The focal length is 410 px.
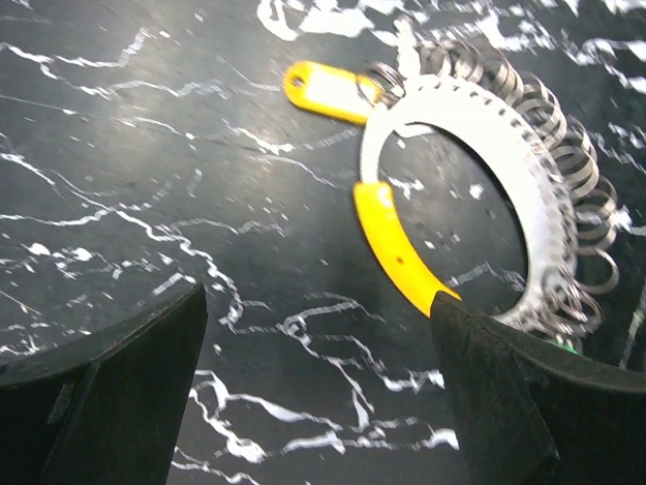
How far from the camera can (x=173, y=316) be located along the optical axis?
0.12 m

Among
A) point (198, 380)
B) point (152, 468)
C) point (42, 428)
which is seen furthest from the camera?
point (198, 380)

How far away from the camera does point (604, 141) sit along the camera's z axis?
7.66 inches

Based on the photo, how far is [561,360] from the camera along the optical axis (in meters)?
0.08

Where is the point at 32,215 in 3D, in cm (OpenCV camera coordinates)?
(-14.3, -1.3, 19.6)

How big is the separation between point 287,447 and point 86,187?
0.17 metres

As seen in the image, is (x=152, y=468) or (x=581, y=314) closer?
(x=152, y=468)

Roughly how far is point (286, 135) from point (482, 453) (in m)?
0.15

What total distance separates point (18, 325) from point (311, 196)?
16.3 centimetres

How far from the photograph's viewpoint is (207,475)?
0.21m

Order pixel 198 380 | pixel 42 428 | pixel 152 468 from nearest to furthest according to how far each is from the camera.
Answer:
pixel 42 428 < pixel 152 468 < pixel 198 380

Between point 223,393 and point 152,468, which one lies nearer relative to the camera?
point 152,468

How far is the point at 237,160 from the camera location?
194 mm

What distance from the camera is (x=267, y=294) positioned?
20.2cm

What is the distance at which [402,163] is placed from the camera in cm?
19.5

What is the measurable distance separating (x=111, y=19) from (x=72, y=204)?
0.291ft

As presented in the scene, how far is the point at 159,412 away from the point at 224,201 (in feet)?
0.36

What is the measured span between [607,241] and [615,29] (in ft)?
0.33

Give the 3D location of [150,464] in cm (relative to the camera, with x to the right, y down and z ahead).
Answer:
(-4.4, 5.7, 10.2)

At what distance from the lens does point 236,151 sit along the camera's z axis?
0.634ft

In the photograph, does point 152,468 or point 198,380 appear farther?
point 198,380

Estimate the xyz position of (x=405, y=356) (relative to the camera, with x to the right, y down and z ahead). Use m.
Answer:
(0.042, 0.058, 0.206)

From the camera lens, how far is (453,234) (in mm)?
199
